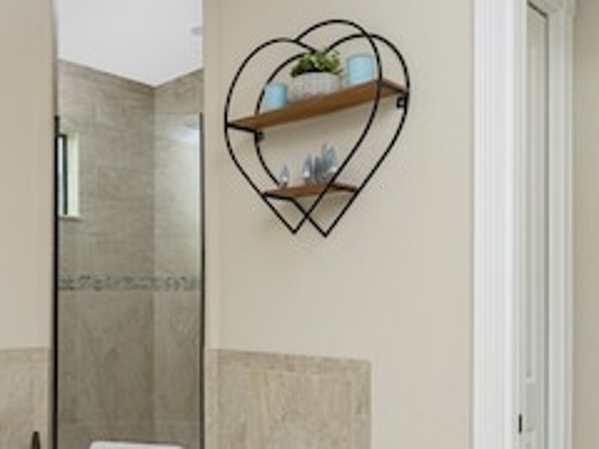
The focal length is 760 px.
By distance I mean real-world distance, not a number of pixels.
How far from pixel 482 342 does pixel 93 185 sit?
1769 mm

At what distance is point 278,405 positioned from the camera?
108 inches

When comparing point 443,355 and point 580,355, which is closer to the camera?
point 443,355

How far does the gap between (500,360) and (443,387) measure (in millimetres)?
215

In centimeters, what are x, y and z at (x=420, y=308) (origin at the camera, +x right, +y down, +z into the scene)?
(36, 27, 238)

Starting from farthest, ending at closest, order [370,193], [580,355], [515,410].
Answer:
[580,355] > [370,193] > [515,410]

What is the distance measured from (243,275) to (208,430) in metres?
0.64

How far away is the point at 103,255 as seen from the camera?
3.14 meters

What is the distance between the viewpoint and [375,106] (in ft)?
8.33

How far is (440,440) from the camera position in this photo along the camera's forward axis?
7.52 ft

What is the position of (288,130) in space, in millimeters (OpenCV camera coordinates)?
(-53, -331, 2822)

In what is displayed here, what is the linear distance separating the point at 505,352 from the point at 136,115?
1.85 m

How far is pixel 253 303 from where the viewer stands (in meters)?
2.89

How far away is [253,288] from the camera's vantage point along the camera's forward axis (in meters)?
2.89

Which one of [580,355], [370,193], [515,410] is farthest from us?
[580,355]

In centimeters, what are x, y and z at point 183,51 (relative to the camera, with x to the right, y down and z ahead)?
(-50, -72, 325)

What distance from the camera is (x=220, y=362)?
9.69 feet

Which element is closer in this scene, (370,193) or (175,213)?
(370,193)

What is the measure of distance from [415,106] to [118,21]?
155 cm

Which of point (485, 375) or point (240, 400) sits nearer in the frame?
point (485, 375)

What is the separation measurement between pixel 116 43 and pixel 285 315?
1447 mm

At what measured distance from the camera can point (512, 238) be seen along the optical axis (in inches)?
86.6

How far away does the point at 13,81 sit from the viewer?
3001 mm
